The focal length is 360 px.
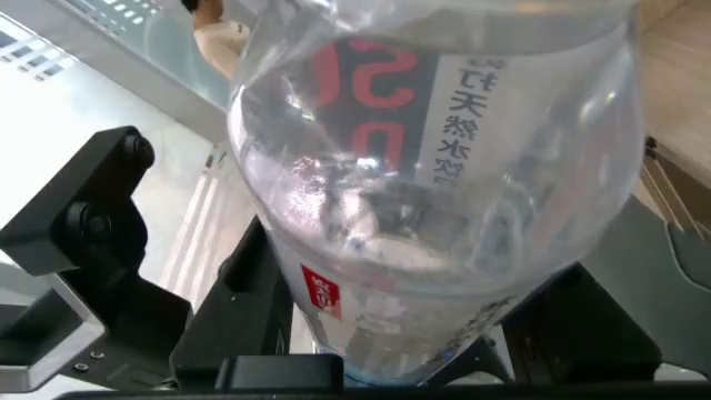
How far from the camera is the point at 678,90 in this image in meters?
0.60

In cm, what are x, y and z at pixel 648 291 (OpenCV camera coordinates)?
(88.7, 27.9, 108.1)

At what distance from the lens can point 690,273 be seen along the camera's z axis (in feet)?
3.33

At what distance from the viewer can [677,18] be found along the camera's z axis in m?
0.67

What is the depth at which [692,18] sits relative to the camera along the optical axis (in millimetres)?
648

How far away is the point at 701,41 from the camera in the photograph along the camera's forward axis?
24.11 inches

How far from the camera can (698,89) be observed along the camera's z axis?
0.58 metres

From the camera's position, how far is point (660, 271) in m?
1.07

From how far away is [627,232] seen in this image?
1196 mm

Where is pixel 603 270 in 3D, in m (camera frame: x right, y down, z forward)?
(0.827, 0.237, 1.189)

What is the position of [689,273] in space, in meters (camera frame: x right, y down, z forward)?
(0.948, 0.211, 1.014)

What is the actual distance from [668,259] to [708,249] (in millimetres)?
93

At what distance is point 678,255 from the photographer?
1.06m
